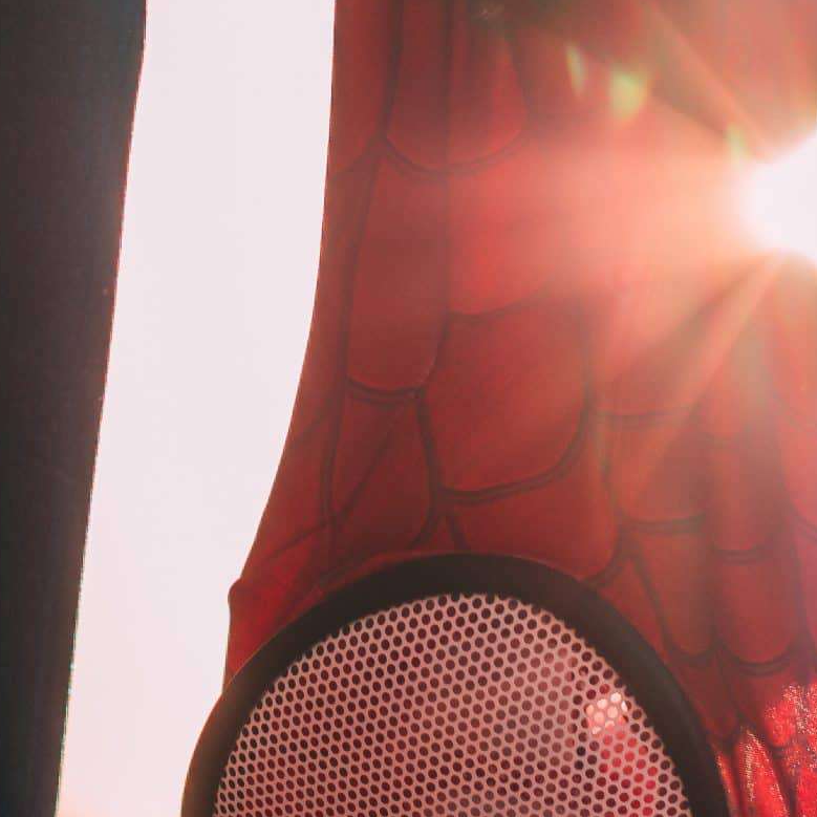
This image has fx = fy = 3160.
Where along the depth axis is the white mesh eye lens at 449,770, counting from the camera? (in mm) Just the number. 634
